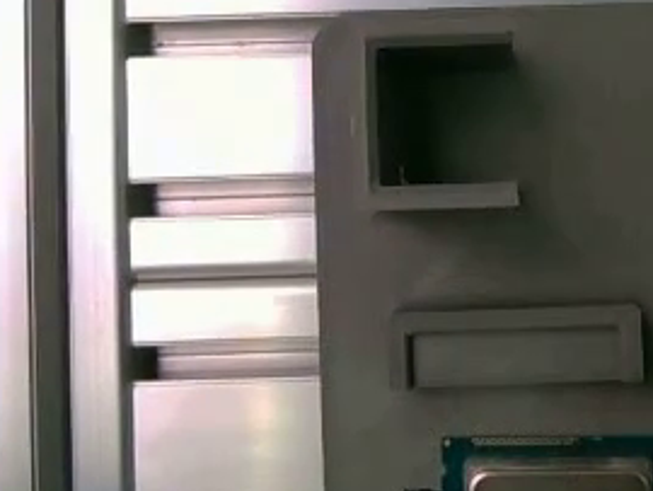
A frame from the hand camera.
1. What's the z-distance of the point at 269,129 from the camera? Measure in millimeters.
241 mm
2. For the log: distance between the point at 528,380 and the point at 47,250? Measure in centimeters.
12.3 cm
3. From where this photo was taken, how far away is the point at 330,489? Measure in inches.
9.3 in
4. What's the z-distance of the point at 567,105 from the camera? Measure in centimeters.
22.3 cm
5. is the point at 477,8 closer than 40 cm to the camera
Yes
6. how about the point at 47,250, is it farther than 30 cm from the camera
No
